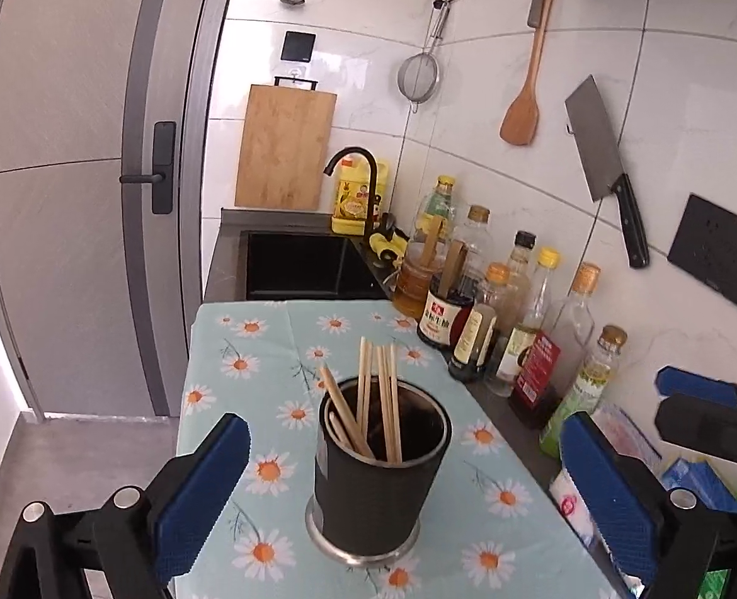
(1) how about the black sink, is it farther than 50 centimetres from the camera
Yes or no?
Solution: yes
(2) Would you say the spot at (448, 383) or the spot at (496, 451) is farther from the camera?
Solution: the spot at (448, 383)
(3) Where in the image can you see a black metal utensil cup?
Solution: (379, 486)
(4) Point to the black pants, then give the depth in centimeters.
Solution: I can't see the black pants here.
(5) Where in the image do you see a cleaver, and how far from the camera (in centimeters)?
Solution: (605, 165), 44.0 centimetres
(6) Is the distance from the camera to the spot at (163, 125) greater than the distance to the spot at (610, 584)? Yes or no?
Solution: yes
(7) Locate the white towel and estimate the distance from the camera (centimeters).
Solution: I can't find the white towel in this picture.
